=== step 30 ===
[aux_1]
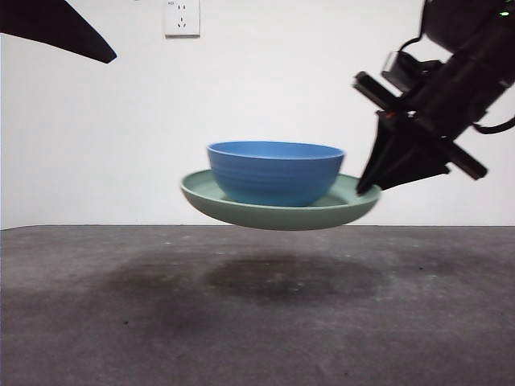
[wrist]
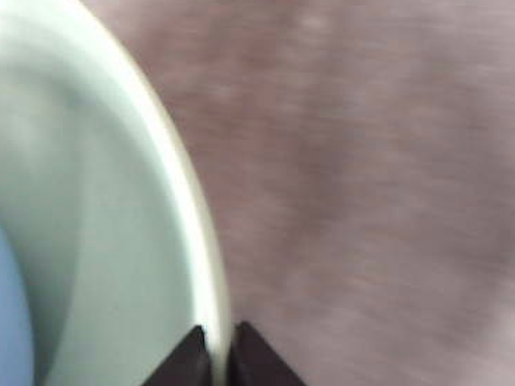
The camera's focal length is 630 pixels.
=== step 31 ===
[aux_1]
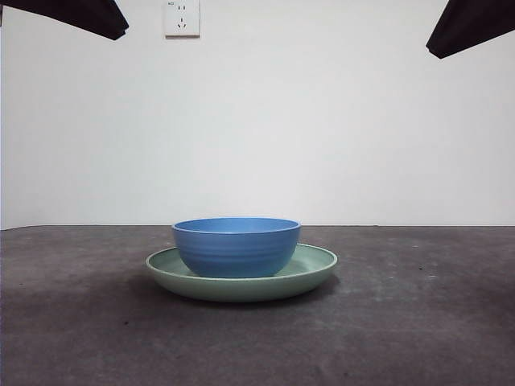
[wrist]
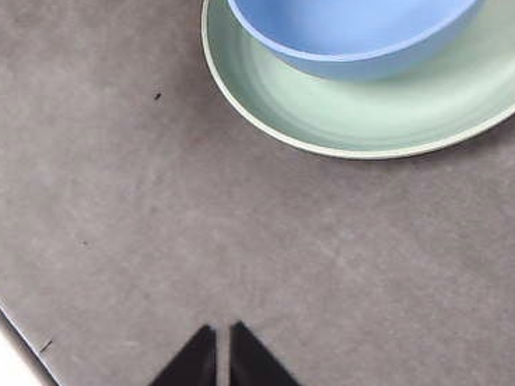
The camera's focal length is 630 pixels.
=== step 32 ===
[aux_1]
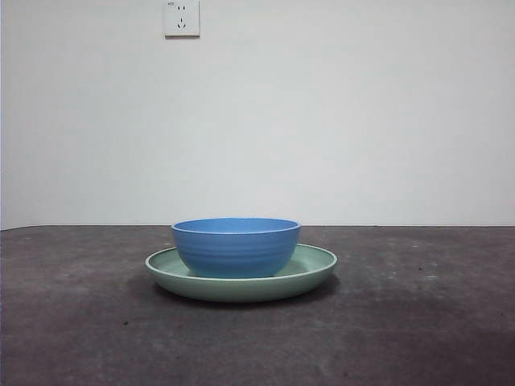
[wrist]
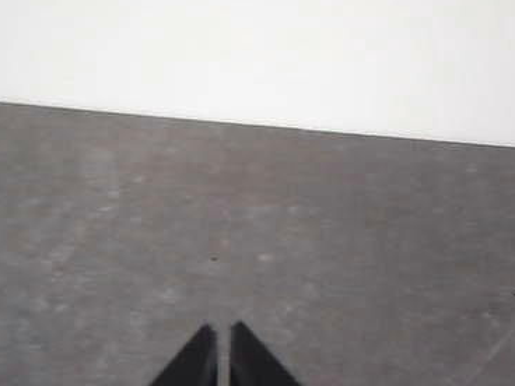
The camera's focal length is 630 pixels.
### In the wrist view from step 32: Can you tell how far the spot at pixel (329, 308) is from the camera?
approx. 45.2cm

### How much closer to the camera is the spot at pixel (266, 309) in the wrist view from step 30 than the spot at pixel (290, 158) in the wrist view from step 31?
12.0cm

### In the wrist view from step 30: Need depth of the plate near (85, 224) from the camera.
approx. 15.6cm

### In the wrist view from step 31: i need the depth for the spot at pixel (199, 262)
approx. 33.2cm

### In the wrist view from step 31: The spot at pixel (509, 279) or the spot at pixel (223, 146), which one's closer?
the spot at pixel (509, 279)

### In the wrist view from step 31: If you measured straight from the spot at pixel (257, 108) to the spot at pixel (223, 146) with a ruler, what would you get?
approx. 3.0cm

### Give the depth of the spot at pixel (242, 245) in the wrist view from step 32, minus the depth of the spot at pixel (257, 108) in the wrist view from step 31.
17.5cm

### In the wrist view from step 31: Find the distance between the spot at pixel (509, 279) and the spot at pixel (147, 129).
approx. 21.1cm

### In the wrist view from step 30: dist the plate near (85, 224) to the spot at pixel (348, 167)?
approx. 10.2cm

